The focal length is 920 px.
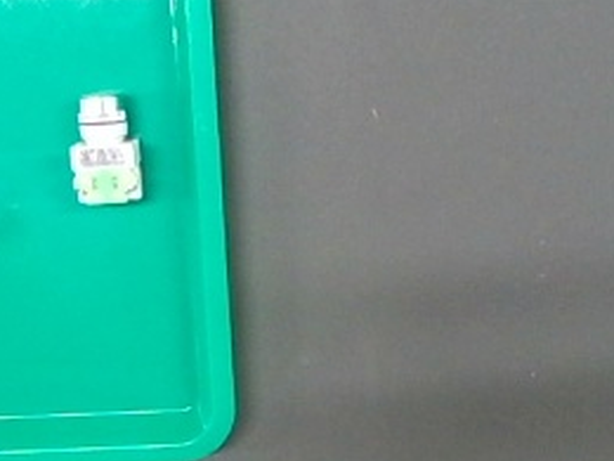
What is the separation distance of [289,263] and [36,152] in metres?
0.169

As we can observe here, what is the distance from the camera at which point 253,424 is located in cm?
59.2

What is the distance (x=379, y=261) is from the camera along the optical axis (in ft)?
1.887

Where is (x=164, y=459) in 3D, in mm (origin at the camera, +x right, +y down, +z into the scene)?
(-91, 145, 566)

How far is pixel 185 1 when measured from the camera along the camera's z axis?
0.515 meters

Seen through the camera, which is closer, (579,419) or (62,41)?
(62,41)

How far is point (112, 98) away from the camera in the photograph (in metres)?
0.527

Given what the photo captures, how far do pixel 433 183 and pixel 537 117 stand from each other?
7.2cm

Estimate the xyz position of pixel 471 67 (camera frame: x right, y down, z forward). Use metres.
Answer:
(0.096, -0.095, 0.556)

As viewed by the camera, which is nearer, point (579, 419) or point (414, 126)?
point (414, 126)

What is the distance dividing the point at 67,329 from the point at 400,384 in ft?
0.711

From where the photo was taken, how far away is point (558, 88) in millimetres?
560

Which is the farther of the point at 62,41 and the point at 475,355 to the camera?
the point at 475,355

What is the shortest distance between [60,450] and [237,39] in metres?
0.276

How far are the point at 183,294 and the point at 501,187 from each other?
207mm

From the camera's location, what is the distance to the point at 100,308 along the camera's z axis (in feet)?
1.878

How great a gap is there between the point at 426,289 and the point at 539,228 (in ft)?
0.258

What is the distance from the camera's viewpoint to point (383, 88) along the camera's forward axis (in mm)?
555

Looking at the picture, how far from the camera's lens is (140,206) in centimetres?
56.1

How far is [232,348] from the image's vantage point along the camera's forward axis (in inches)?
21.92

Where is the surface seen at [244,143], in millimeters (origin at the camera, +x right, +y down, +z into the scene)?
(-38, -52, 558)
